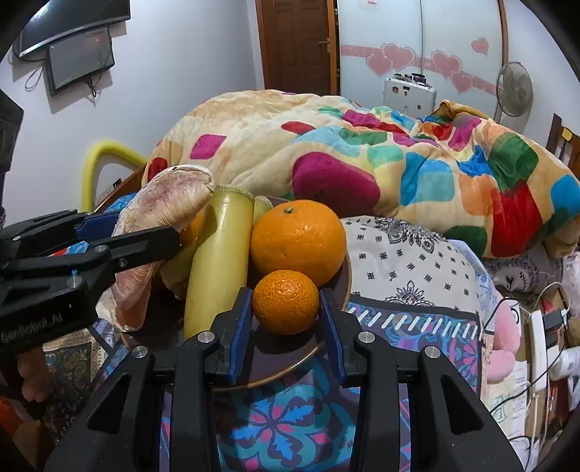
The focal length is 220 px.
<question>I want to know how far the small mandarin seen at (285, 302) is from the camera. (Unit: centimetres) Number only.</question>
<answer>10.6</answer>
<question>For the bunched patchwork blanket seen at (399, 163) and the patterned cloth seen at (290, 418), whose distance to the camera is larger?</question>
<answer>bunched patchwork blanket</answer>
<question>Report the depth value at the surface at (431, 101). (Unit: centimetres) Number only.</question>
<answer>100.9</answer>
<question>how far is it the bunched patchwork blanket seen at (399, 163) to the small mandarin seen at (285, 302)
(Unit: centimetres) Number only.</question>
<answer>38.3</answer>
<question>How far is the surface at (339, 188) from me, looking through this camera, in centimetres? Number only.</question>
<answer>34.0</answer>
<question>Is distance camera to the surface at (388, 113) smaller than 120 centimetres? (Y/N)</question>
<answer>Y</answer>
